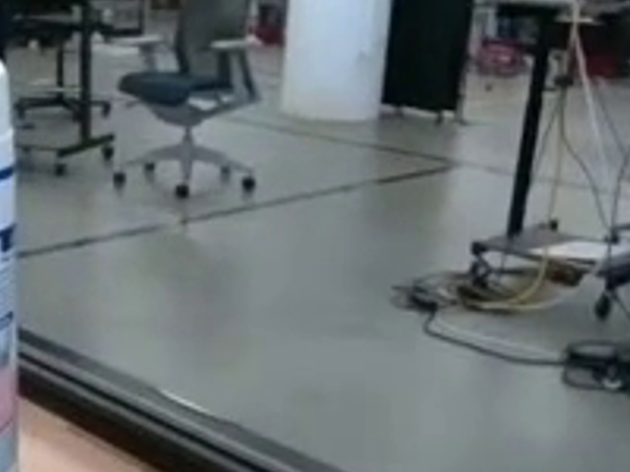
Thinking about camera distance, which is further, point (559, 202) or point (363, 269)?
point (559, 202)

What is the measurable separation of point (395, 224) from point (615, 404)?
6.062 ft

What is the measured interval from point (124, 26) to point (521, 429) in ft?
12.68

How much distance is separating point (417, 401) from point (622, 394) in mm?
625

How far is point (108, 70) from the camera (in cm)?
587.7

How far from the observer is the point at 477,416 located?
2818 mm

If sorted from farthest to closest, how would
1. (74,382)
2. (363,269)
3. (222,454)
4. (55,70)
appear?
1. (55,70)
2. (363,269)
3. (74,382)
4. (222,454)

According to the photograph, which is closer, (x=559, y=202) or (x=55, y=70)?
(x=559, y=202)

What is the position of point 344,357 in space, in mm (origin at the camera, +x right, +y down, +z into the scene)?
(83, 371, 3140)

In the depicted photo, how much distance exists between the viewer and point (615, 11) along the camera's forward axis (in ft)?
11.14

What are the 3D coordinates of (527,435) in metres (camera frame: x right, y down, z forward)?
(0.541, 0.522, 2.715)

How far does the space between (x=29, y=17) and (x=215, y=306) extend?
2655 mm

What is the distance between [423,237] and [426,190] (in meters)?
0.80

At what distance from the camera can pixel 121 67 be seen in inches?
232.29

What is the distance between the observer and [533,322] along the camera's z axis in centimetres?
362.3

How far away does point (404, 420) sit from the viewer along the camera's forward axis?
9.025 feet

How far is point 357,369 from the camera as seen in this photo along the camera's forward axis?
10.057 feet

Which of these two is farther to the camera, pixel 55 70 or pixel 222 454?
pixel 55 70

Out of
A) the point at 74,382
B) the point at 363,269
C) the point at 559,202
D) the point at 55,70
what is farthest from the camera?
the point at 55,70

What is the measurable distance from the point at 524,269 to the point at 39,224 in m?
1.96

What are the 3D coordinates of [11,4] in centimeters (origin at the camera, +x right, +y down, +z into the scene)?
(-159.3, -120.7, 533.2)

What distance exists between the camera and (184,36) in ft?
16.84

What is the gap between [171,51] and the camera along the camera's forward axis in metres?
5.50
